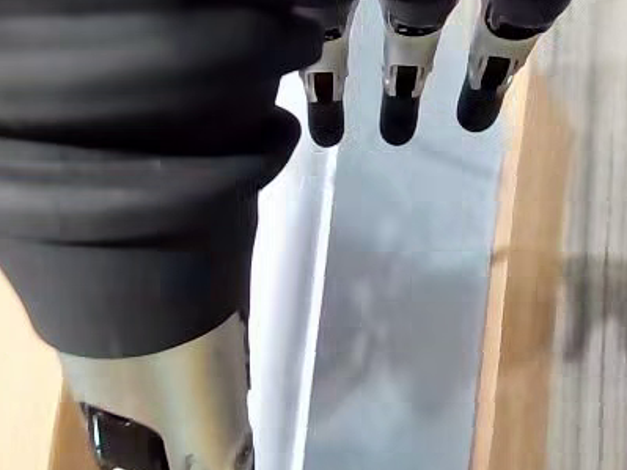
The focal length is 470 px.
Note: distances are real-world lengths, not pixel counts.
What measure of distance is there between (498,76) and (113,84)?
12.3 cm

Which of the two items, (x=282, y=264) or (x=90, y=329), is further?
(x=282, y=264)

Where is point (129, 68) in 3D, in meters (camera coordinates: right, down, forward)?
(-0.017, -0.016, 0.047)

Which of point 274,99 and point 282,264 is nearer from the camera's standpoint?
point 274,99

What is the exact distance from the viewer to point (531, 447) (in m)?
0.53

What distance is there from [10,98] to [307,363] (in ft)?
0.61

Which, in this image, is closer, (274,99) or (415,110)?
(274,99)

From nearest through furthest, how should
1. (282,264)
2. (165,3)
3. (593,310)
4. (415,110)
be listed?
1. (165,3)
2. (415,110)
3. (282,264)
4. (593,310)

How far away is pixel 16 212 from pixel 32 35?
0.02 m

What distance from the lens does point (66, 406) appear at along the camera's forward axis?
0.17m

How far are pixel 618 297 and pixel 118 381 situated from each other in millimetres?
606

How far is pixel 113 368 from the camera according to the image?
64 mm

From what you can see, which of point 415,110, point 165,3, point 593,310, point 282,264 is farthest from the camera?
point 593,310

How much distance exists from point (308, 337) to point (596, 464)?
494 millimetres

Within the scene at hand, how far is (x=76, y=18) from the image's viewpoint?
0.05m

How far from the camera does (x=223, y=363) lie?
7.2cm

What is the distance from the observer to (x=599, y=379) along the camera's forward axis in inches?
20.89

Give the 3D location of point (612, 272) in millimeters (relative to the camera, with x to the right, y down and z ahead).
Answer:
(354, 44, 540)

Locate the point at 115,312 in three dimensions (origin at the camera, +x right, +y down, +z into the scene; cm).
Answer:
(-2.4, 0.9, 6.0)

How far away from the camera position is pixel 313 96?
152mm

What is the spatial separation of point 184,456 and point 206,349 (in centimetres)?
2.0

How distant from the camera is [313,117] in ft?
0.53

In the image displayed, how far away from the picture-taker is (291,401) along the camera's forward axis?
21.5cm
